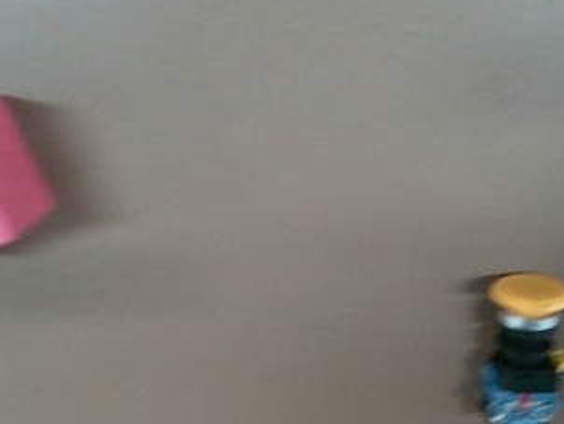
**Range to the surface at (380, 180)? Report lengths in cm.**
36.7

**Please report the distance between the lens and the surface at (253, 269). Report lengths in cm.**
38.0

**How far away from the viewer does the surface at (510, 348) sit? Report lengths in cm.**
36.0

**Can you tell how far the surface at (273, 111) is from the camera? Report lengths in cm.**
36.0

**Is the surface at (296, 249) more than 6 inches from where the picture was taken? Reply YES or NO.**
YES

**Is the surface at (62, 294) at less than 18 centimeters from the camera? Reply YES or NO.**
NO

